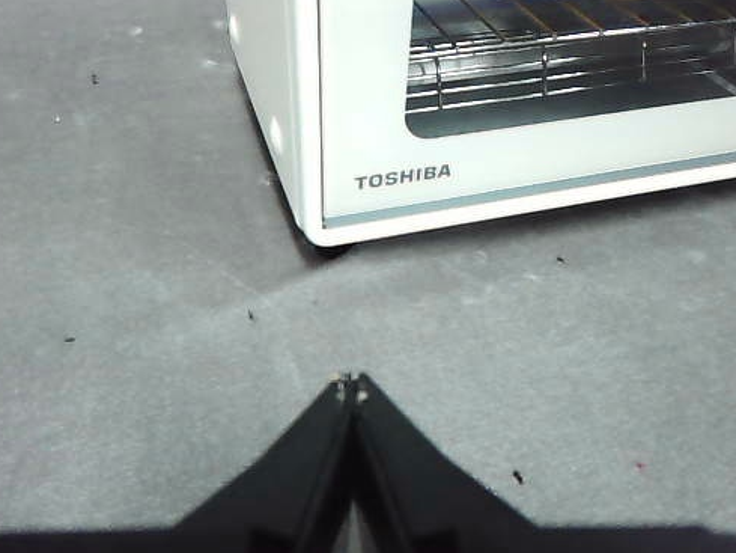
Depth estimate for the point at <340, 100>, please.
The camera is separated from the point at <340, 100> by 24.2 cm.
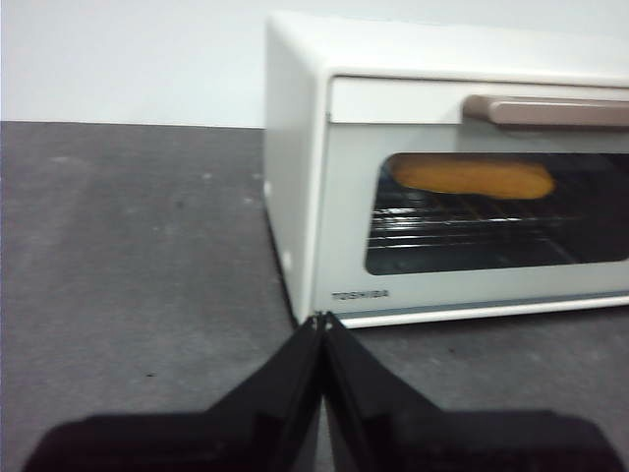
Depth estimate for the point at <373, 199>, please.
The camera is separated from the point at <373, 199> by 26.5 cm.
